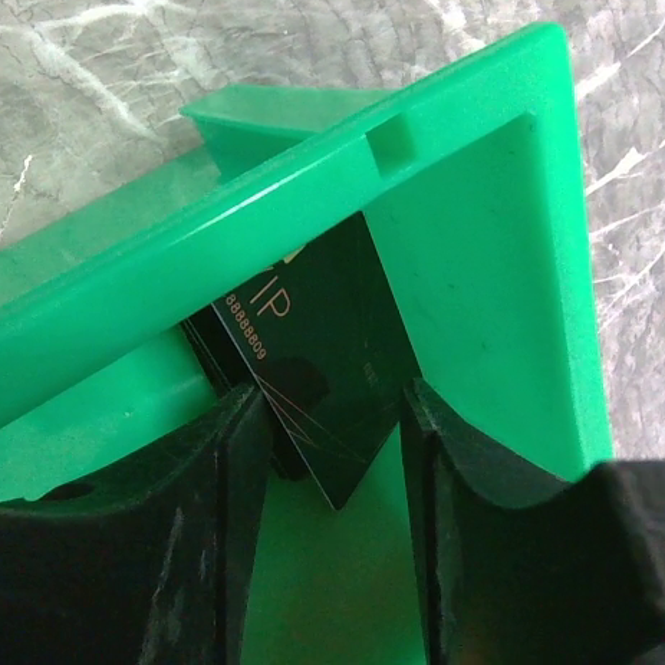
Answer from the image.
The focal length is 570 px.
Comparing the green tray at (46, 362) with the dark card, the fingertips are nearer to the dark card.
